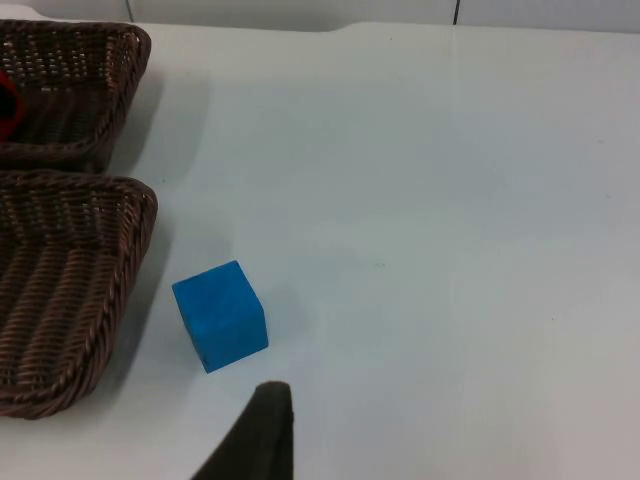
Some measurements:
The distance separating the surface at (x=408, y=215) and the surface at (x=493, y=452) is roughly 0.213 meters.
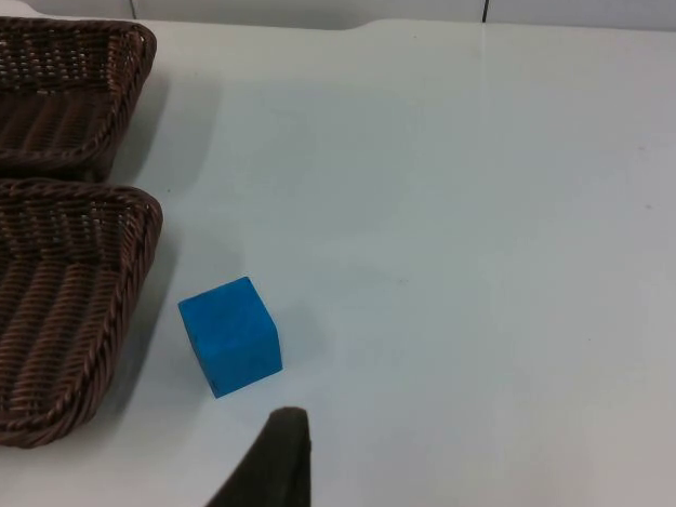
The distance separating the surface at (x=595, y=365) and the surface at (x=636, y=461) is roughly 0.068 meters.
